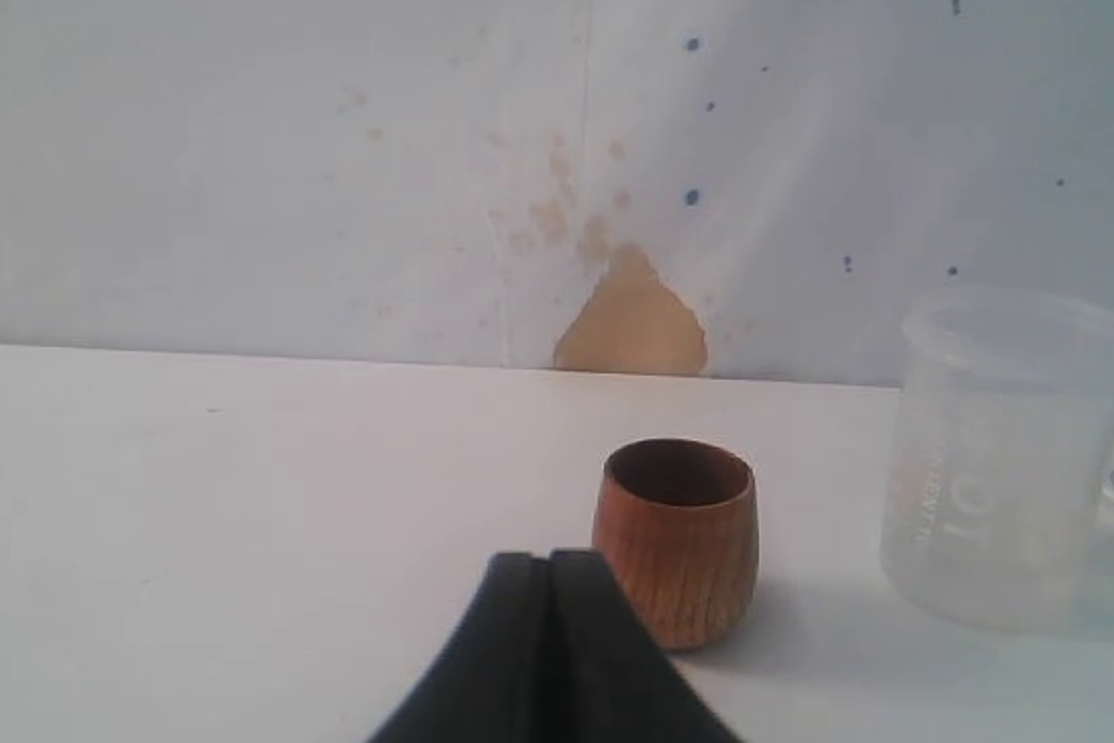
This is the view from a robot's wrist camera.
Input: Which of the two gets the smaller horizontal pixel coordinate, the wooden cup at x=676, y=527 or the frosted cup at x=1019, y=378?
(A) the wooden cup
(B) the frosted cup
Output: A
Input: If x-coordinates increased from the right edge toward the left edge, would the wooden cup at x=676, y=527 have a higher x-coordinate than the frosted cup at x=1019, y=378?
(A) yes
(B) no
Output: A
